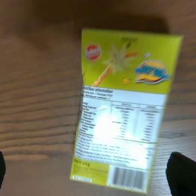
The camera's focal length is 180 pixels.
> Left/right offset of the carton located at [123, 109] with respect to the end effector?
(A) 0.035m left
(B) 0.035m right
(B) 0.035m right
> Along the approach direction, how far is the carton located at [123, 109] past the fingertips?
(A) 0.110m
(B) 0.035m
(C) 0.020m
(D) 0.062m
(D) 0.062m
